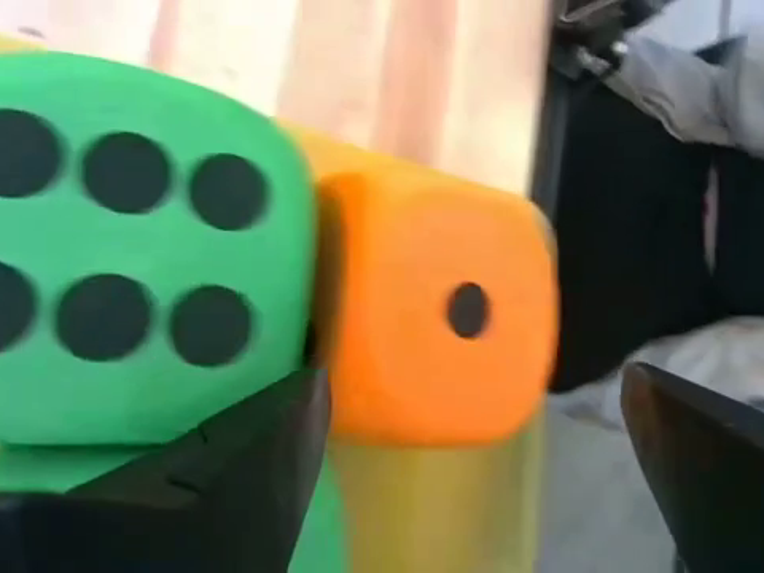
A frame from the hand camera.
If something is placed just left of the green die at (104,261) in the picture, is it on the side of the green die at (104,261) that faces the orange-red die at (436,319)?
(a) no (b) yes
a
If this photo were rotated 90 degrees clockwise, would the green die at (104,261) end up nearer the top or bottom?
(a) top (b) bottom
a
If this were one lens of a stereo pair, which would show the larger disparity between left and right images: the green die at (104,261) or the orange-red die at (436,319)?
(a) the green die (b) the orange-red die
a
